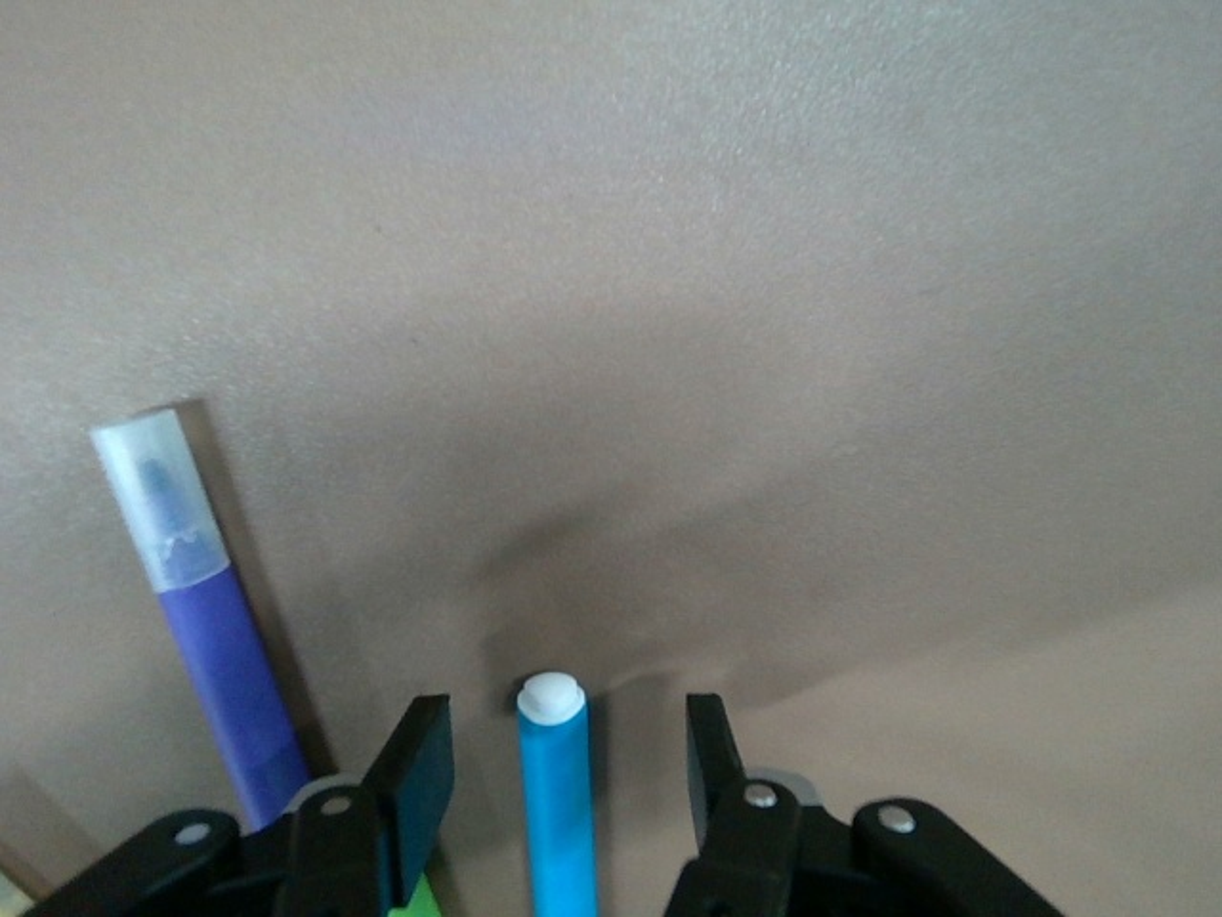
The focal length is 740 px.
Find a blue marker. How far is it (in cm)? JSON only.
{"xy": [554, 717], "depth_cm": 16.1}
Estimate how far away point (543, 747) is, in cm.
16.2
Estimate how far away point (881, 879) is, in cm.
10.0
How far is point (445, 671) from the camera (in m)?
0.17
